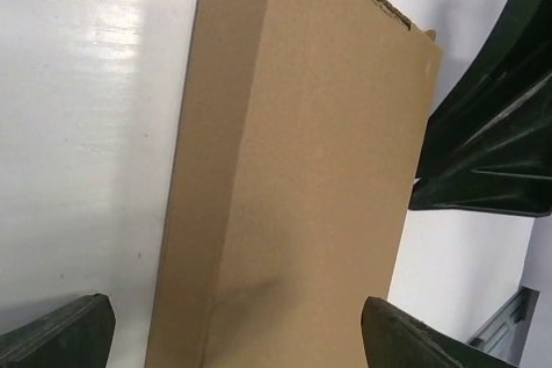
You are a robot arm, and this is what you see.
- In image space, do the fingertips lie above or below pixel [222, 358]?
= above
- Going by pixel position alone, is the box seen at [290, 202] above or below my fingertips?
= above
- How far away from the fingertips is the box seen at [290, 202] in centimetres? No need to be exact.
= 4
